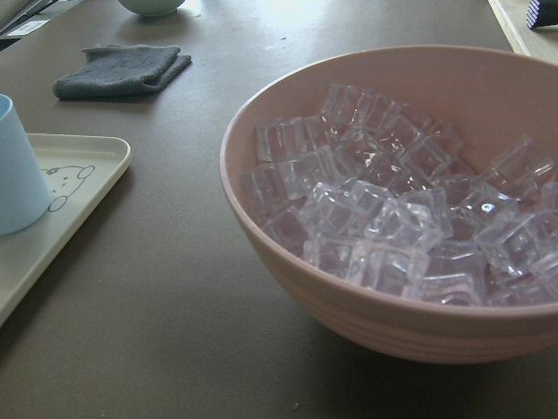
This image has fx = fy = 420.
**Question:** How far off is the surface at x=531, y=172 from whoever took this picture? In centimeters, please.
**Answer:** 23.3cm

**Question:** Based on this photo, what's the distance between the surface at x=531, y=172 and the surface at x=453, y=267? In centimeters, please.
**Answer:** 10.5cm

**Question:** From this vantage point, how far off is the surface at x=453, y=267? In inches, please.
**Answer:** 6.7in

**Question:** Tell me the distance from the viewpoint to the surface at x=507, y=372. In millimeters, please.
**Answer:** 204mm

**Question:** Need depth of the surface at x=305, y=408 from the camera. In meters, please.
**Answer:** 0.201m

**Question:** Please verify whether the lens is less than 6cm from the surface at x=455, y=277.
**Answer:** no

